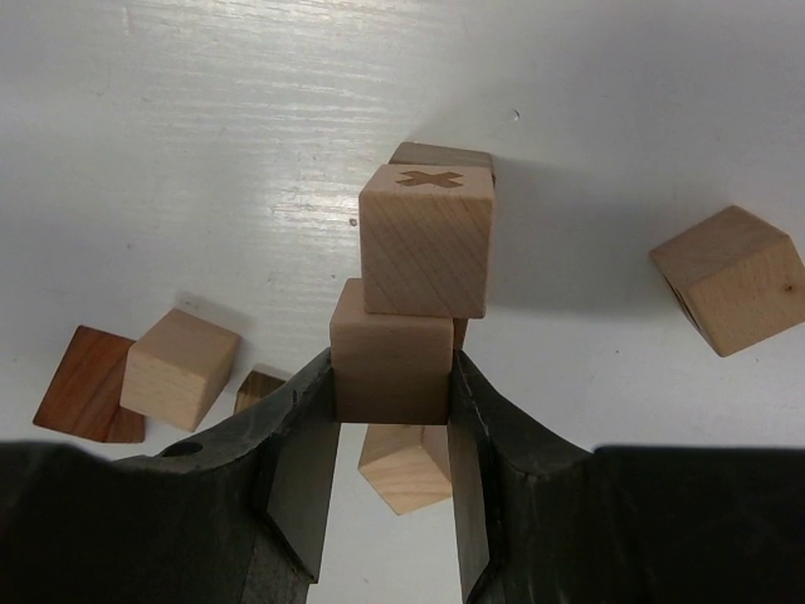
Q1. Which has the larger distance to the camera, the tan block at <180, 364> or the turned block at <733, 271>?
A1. tan block

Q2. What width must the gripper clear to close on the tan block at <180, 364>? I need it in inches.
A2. 1.5

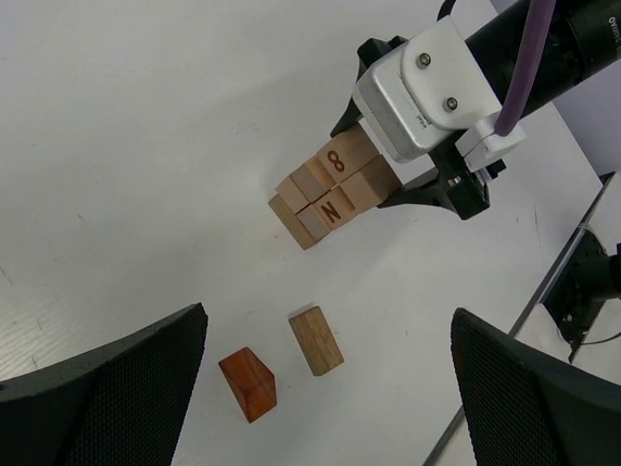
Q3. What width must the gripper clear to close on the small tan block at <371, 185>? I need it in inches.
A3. 1.5

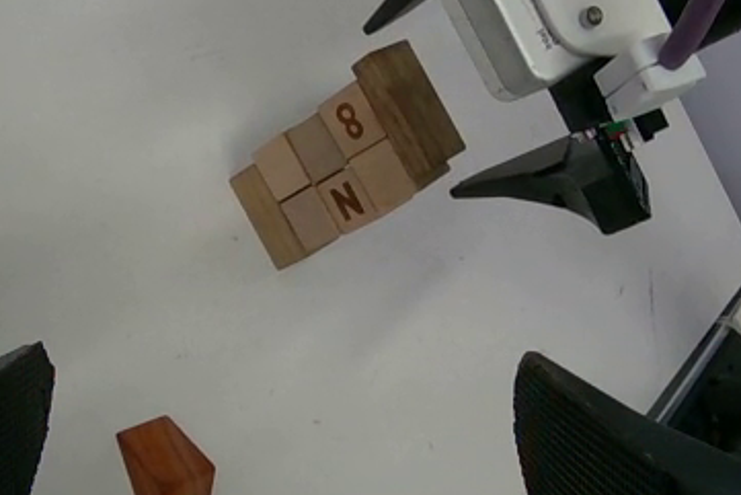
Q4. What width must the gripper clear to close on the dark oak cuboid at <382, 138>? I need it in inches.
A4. 2.3

